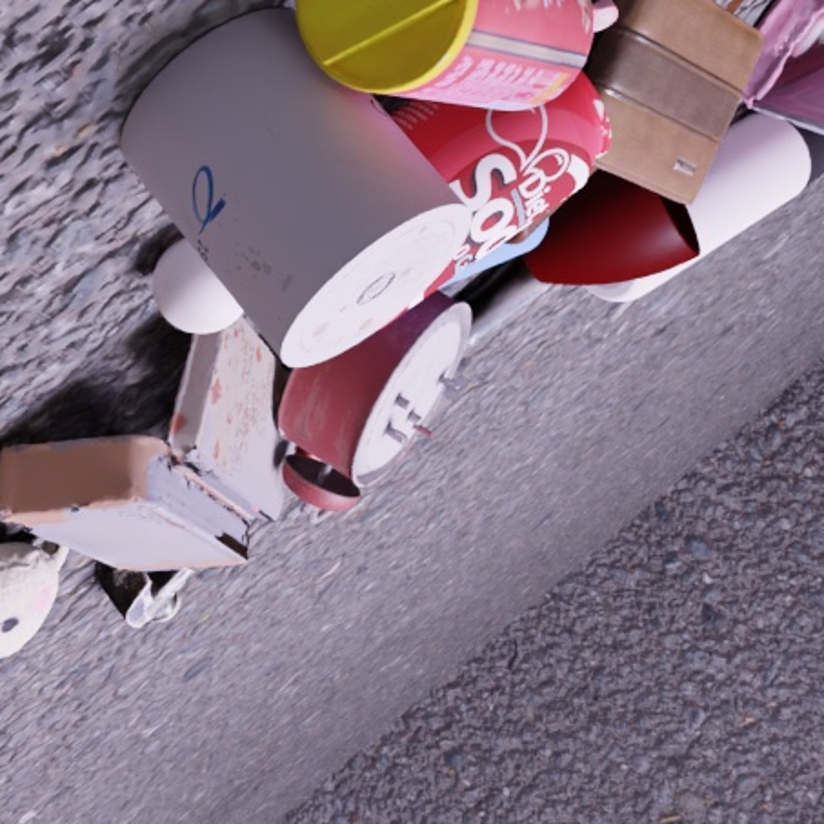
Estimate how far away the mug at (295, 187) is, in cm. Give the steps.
Opposite edges: (184, 47), (396, 317)
True size: about 12.5 cm
Size in the image = sqrt((396 - 184)^2 + (317 - 47)^2) = 343 px
Focal length: about 1670 px
Depth = focal length * true size / size in the image = 1670 * 12.5 / 343 = 60.9 cm
